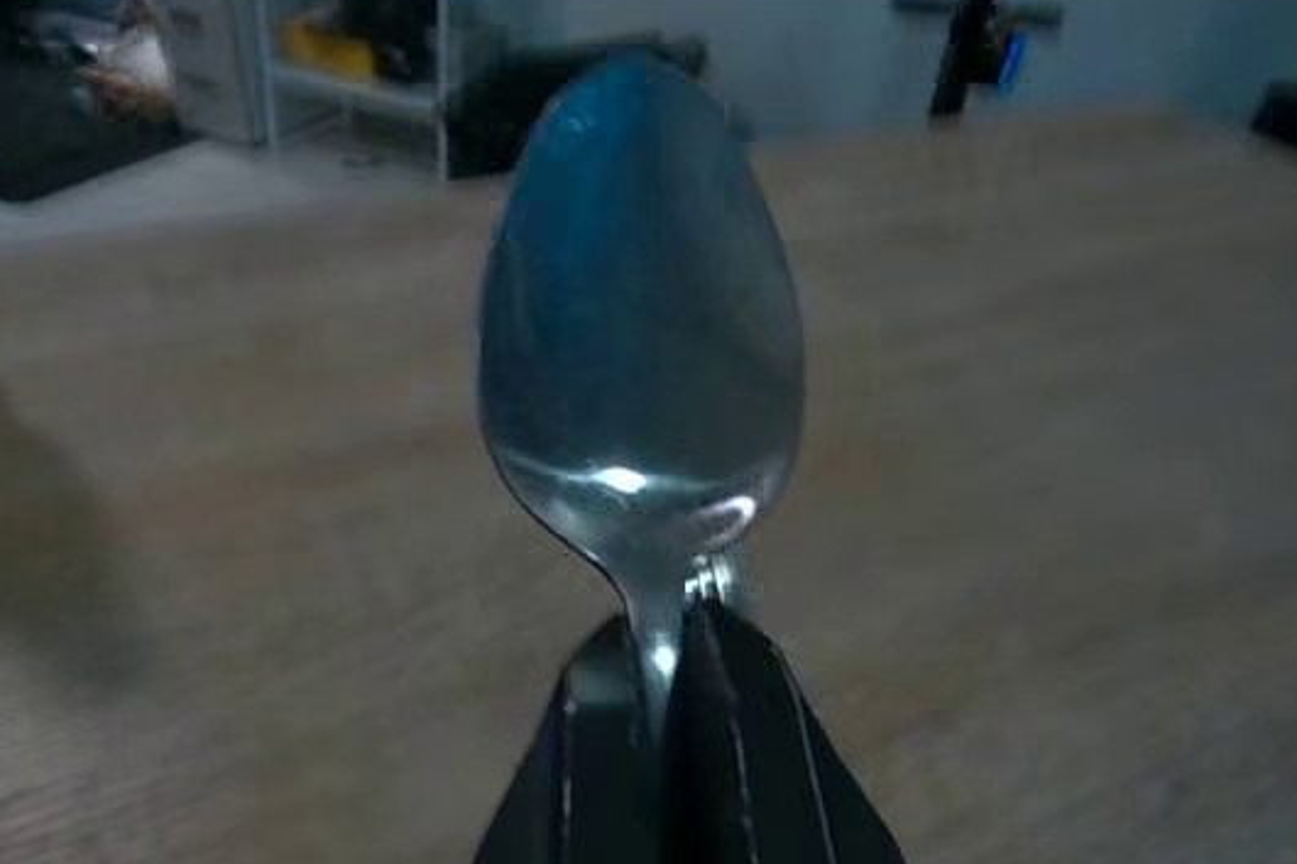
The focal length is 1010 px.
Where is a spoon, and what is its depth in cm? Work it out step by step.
Position in the image: (642, 324)
Endpoints: (480, 397), (801, 397)
Span in pixels = 801 - 480 = 321 px
Actual span ~ 3.8 cm
Distance from the camera = focal length * actual span / span in pixels = 1010 * 3.8 / 321 = 12.0 cm
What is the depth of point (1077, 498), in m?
0.36
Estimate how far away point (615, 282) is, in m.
0.12
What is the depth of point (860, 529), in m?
0.34
